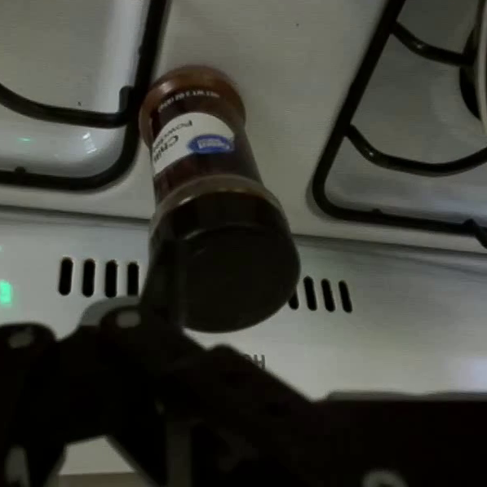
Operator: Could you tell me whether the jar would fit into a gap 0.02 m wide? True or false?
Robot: false
